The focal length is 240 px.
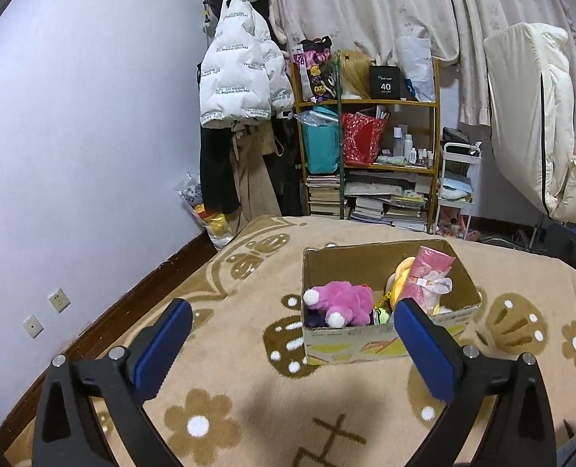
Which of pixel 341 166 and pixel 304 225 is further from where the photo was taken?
pixel 341 166

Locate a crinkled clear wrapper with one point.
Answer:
[438, 286]

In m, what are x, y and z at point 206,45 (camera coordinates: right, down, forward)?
(-0.522, -1.185, 1.127)

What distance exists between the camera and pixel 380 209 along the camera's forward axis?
3.981 ft

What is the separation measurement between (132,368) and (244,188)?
1249 mm

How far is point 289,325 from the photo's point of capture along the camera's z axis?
0.389m

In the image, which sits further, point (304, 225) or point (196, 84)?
point (196, 84)

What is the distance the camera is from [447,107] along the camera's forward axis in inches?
38.93

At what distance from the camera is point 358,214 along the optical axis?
1264 millimetres

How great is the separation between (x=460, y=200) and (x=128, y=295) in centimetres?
171.9

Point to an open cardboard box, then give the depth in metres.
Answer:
(383, 339), 0.270 metres

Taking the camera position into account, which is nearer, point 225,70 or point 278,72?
point 225,70

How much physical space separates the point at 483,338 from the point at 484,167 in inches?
48.94

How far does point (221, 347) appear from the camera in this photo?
361 mm

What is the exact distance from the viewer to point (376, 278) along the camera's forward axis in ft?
1.314

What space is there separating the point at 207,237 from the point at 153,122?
0.788m

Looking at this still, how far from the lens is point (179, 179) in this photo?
1225 mm

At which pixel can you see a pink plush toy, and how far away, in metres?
(342,302), 0.283 metres

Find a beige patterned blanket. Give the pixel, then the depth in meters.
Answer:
[234, 367], 0.329 meters

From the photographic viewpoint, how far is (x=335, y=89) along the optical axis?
3.313 feet

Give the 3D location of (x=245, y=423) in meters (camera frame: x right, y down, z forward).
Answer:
(-0.059, 0.255, 0.248)
